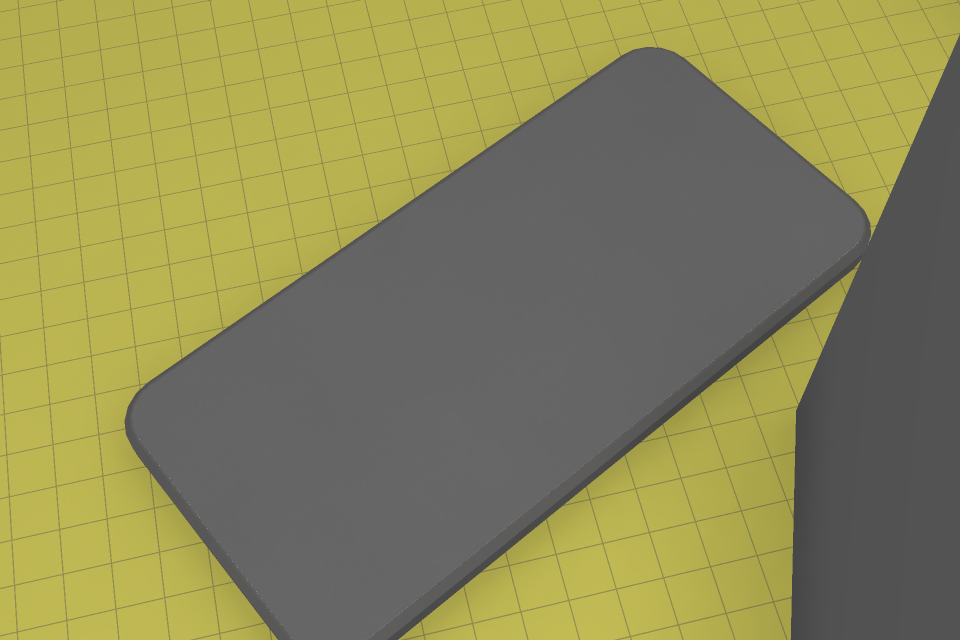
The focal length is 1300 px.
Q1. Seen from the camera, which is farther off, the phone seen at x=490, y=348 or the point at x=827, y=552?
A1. the phone seen at x=490, y=348

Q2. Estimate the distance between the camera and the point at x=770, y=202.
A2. 295 millimetres or so.

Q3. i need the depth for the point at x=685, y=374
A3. Depth: 274 millimetres.

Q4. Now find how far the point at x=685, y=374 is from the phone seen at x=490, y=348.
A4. Close to 42 millimetres.

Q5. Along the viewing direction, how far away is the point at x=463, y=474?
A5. 264 millimetres or so.

